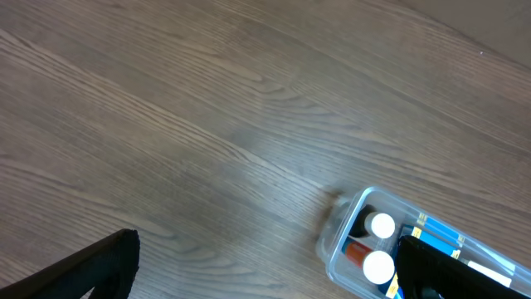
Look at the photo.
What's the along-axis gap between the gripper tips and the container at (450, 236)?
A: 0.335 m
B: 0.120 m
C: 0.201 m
C
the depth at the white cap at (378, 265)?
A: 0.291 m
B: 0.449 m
A
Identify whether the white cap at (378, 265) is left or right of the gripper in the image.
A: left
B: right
B
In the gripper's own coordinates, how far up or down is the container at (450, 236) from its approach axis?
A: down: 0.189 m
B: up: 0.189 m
A
